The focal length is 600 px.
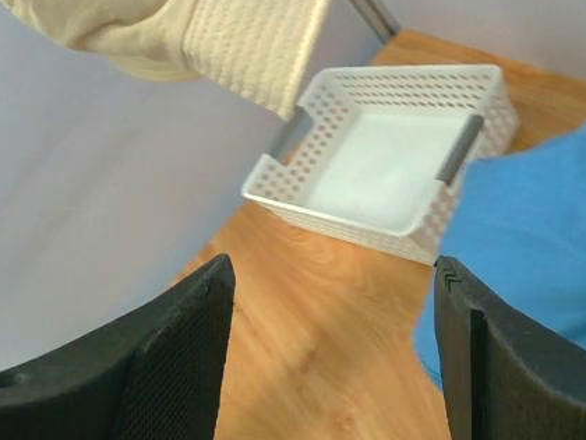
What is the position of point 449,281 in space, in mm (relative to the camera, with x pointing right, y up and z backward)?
(33, -13, -123)

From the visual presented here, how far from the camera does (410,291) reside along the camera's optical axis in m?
0.61

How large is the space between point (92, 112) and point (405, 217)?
0.43 meters

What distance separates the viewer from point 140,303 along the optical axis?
95.1cm

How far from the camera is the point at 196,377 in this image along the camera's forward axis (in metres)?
0.12

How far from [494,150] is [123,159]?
50.4 cm

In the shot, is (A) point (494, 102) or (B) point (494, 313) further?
(A) point (494, 102)

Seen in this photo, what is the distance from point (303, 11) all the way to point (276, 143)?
1.652 ft

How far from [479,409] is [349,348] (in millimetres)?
543

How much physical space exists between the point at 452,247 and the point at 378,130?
540mm

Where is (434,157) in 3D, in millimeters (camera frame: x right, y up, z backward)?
(168, 74, -693)

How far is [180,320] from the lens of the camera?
105 millimetres

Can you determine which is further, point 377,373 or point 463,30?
point 463,30

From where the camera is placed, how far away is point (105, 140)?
0.83 metres

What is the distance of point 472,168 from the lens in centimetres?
28.1

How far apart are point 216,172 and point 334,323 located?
347 millimetres

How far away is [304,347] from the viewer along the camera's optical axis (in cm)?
67.0

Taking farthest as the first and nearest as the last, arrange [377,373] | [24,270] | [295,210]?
1. [24,270]
2. [295,210]
3. [377,373]

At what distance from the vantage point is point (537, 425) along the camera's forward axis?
0.209 ft

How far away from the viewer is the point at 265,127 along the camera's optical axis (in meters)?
0.91

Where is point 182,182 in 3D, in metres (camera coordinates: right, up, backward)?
(-0.158, 0.056, -0.897)

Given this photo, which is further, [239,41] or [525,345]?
[239,41]

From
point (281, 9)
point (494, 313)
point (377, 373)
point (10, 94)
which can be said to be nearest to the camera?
point (494, 313)
